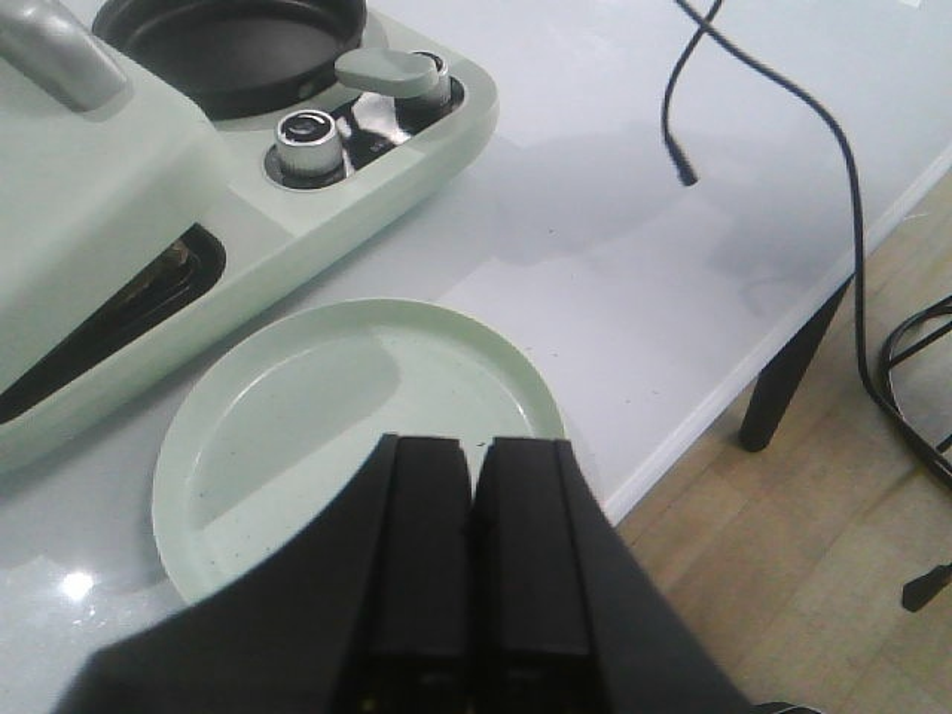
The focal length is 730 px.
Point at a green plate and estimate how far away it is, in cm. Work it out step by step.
Pixel: (283, 420)
Endpoints: (154, 497), (507, 343)
Size in pixels = √((507 - 154)² + (497 - 343)²) = 385 px
Physical size ≈ 17.7 cm
Distance = focal length · physical size / size in pixels = 730 · 17.7 / 385 = 33.6 cm
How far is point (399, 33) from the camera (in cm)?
48.3
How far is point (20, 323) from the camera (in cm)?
27.6
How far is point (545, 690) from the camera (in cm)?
7.1
